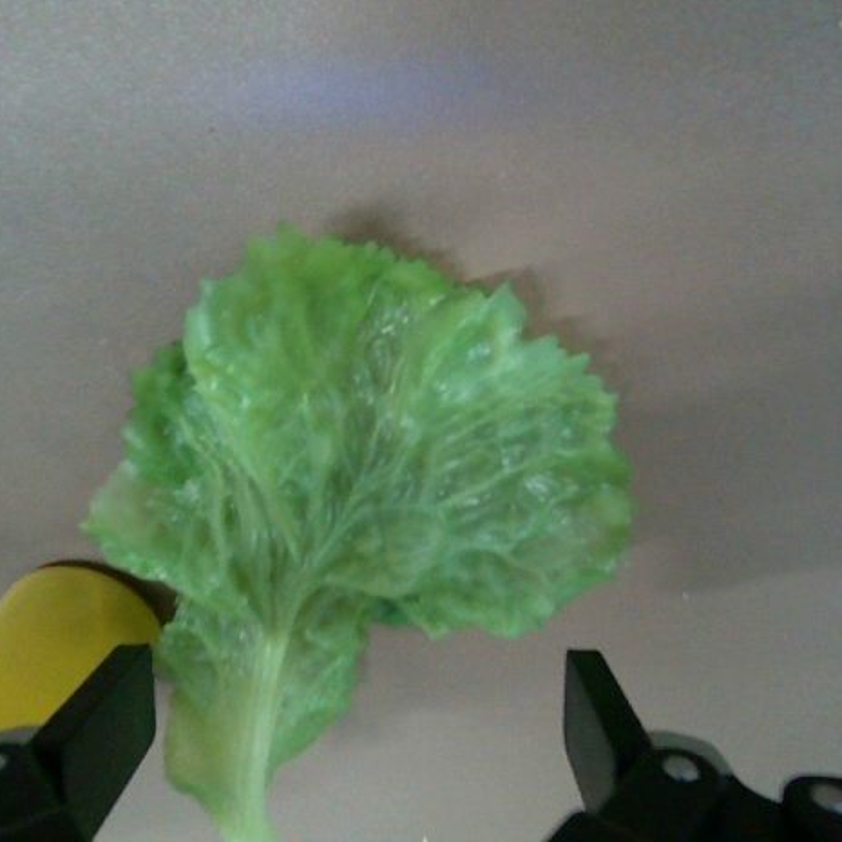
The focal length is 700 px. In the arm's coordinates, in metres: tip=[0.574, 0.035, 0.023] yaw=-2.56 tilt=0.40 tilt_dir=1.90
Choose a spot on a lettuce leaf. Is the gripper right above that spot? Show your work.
Lettuce leaf: at (357, 448)
Spot straight below the gripper: (376, 609)
Gap right in the image ≈ -0.001 m
Gap up in the image ≈ 0.053 m
Image right, in the arm's axes = (cos(yaw), sin(yaw)) = (cos(-2.56), sin(-2.56)) = (-0.836, -0.549)
Image up, in the arm's axes = (-sin(yaw), cos(yaw)) = (0.549, -0.836)
Move = gap right · image right + gap up · image up = -0.001 · (-0.836, -0.549) + 0.053 · (0.549, -0.836) = (0.030, -0.044) m
New position = tip + move = (0.574, 0.035) + (0.030, -0.044) = (0.604, -0.009) m
Distance to move = √(0.030² + (-0.044)²) = 0.053 m
Lined up (within 0.02 m)? 0.053 ≥ 0.02, so no
